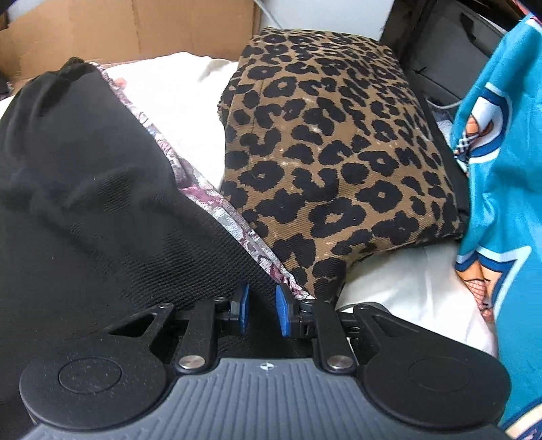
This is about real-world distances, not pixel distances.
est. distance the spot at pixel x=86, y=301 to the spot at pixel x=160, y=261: 0.07 m
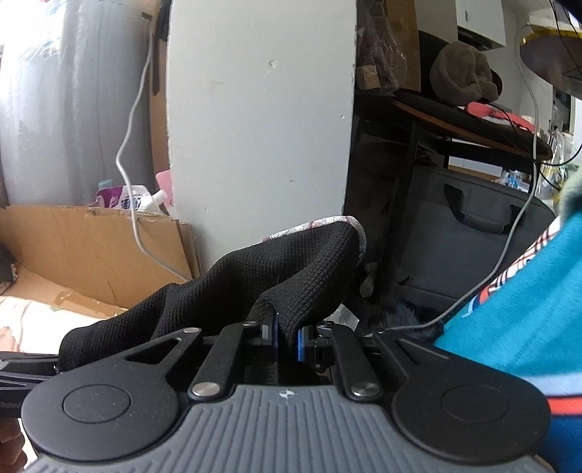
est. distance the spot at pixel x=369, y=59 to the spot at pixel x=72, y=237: 0.64 m
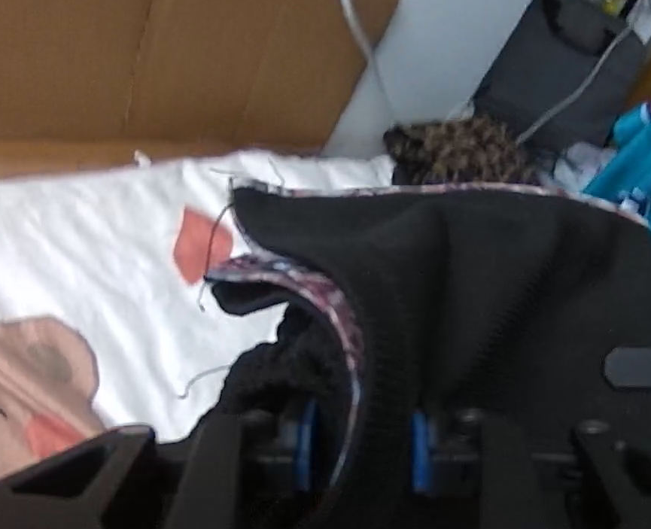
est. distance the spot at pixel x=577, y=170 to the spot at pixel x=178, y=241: 0.75 m
